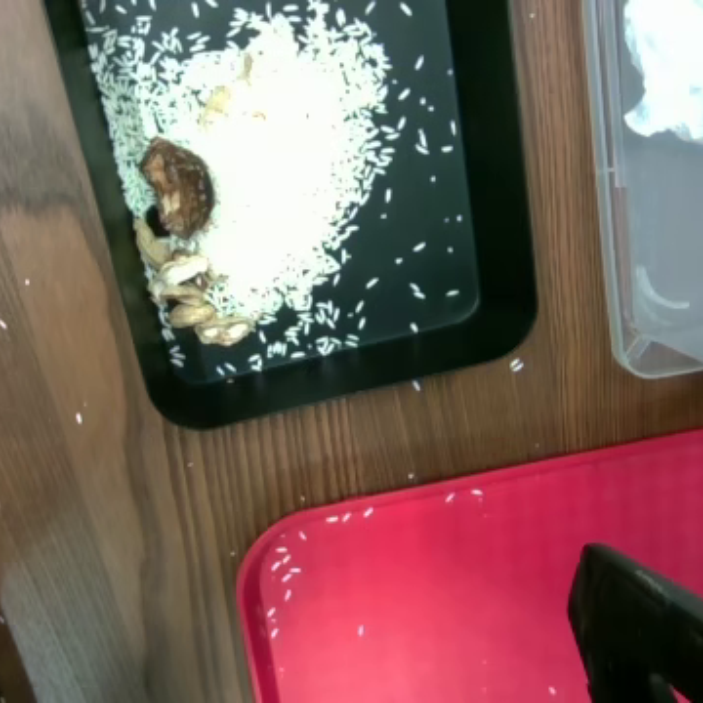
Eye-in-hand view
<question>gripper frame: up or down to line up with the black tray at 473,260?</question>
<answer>down</answer>
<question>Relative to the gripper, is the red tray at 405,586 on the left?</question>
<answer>no</answer>
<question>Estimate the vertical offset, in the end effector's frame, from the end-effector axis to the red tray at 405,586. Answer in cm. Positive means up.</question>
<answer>-22.1</answer>
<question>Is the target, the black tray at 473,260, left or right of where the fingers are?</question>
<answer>right</answer>
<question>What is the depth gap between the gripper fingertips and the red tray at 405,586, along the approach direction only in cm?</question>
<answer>20.9</answer>
